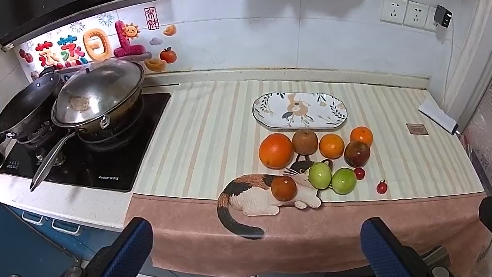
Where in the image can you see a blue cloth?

I'd need a view that shows the blue cloth, and this one doesn't.

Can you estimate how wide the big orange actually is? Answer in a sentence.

Side to side, the width of the big orange is about 8.1 centimeters.

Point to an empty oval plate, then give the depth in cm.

(299, 110), 74.2 centimeters

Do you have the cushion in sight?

No

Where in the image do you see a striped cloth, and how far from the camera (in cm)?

(204, 129), 71.4 centimeters

